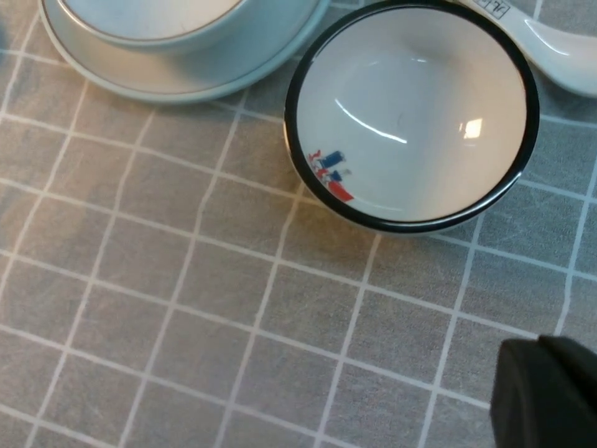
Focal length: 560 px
* **farther target (the surface at (17, 51), the surface at (532, 326)):** the surface at (17, 51)
* **lens-to-surface at (324, 58) distance:** 272 millimeters
* **measured depth of the surface at (338, 268):** 295 millimeters
* **depth at the surface at (538, 55):** 296 millimeters
* **lens-to-surface at (163, 263) distance:** 312 millimeters
